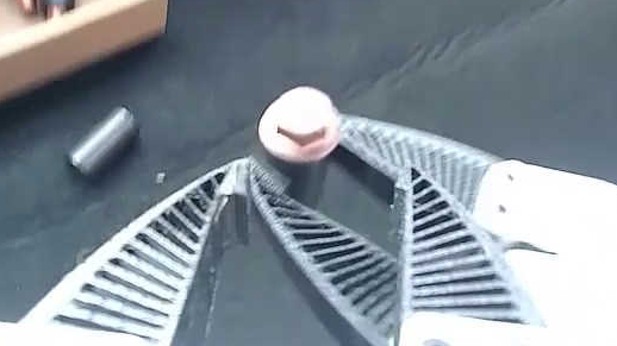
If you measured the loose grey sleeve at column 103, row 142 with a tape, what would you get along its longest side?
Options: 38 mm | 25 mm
38 mm
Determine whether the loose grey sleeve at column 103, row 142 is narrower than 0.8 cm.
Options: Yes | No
No
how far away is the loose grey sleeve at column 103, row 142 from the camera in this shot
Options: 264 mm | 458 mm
264 mm
